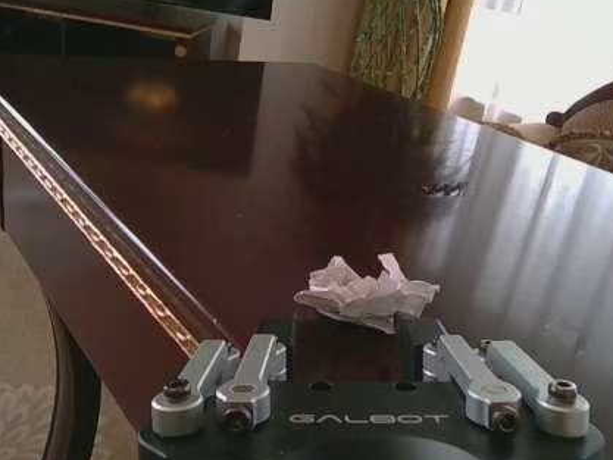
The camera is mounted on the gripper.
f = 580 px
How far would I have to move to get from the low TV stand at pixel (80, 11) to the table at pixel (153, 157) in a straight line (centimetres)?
215.6

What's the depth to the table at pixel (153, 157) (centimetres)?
38.7

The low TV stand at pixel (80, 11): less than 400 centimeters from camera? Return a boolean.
True

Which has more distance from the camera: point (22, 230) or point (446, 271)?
point (22, 230)

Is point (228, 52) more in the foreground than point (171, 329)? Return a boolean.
False

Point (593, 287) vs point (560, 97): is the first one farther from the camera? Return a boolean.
False

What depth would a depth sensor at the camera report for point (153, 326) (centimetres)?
29.3

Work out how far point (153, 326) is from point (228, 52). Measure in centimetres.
245.5

